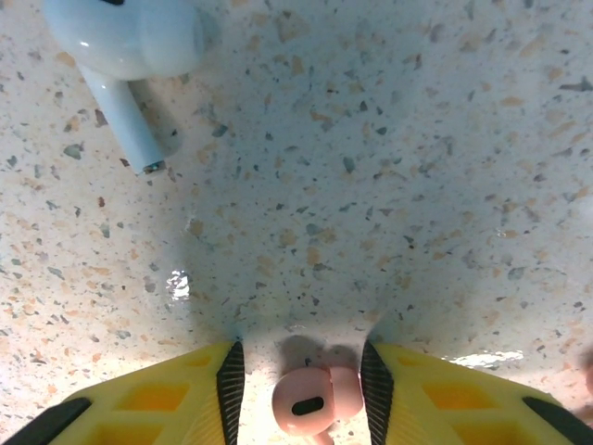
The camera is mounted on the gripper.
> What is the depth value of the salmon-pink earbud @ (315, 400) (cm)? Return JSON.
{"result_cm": 8.3}
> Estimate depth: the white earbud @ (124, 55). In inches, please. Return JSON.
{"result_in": 2.2}
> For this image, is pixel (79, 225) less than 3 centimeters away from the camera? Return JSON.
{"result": false}
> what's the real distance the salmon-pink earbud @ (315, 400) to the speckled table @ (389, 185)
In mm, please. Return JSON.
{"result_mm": 52}
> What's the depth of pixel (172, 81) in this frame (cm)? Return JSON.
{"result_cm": 6.7}
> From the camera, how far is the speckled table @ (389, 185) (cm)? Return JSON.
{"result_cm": 7.2}
